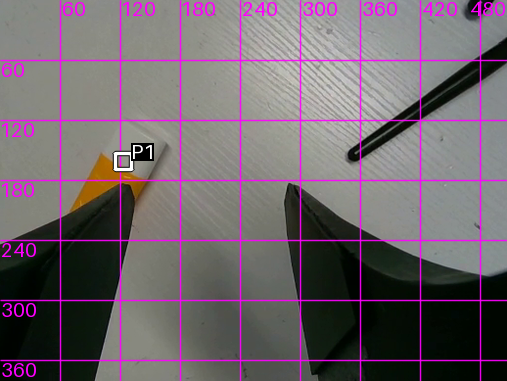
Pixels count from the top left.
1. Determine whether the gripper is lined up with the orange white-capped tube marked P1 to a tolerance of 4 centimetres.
No.
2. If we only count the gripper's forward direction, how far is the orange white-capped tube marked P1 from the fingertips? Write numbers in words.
Six centimetres.
